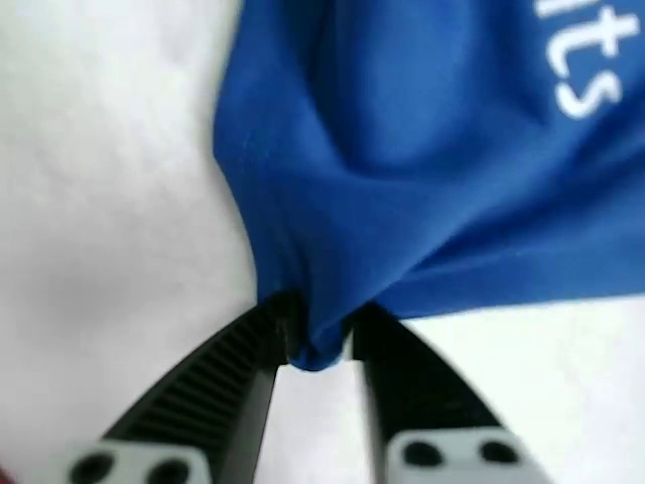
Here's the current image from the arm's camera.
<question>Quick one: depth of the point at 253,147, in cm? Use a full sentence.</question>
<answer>The point at 253,147 sits 11.1cm from the camera.</answer>
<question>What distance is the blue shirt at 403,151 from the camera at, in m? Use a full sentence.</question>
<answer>In this image, the depth of the blue shirt at 403,151 is roughly 0.108m.</answer>
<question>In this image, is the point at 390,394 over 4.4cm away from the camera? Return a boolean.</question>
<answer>True</answer>
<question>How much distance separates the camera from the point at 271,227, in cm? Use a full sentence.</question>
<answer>Seen from the camera, the point at 271,227 lies at a depth of 11.9cm.</answer>
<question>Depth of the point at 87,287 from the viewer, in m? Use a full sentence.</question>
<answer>Measured from the camera, the point at 87,287 is 0.135m away.</answer>
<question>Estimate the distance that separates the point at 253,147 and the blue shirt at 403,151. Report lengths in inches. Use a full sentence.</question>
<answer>The estimated distance from the blue shirt at 403,151 to the point at 253,147 is 1.4in.</answer>
